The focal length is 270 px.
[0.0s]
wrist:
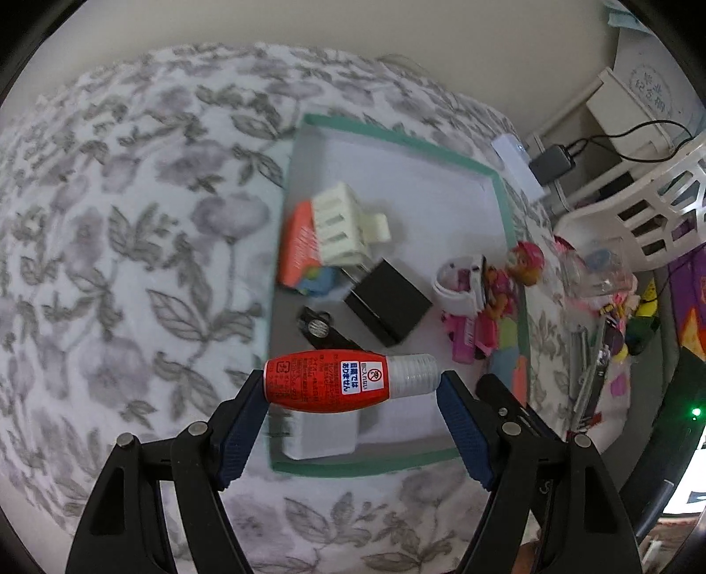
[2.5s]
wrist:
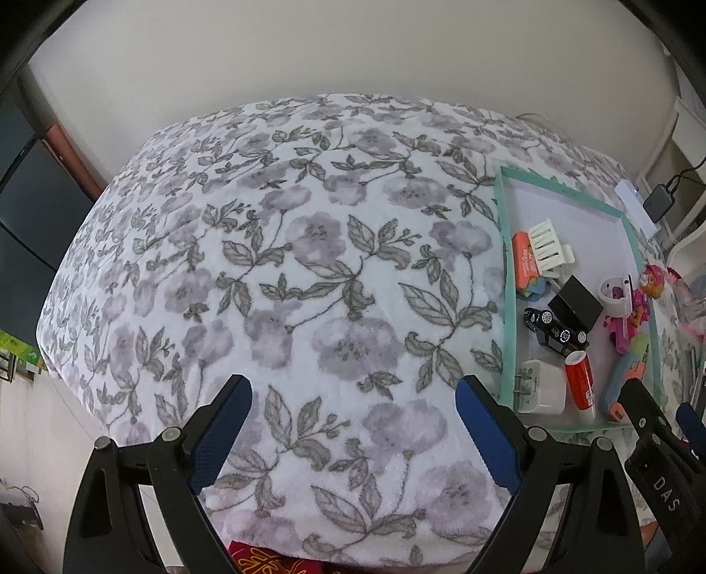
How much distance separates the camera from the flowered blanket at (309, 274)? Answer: 10.4 inches.
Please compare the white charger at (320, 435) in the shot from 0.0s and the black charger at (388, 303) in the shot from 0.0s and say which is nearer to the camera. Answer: The white charger.
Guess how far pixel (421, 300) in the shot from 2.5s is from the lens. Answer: 9.5 inches.
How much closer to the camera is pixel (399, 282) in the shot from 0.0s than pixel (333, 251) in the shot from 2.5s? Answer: 3.3 inches.
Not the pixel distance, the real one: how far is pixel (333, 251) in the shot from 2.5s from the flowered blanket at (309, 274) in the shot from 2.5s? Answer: 1.3 inches.
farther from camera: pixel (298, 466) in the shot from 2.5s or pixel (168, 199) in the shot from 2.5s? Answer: Pixel (168, 199) in the shot from 2.5s.
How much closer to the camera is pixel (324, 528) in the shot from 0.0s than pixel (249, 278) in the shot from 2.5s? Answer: 4.4 inches.
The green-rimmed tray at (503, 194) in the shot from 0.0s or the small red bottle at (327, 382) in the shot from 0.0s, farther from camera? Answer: The green-rimmed tray.
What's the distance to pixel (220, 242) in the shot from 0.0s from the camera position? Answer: 7.5 inches.
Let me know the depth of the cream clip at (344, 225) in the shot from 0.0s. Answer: 6.5 inches.
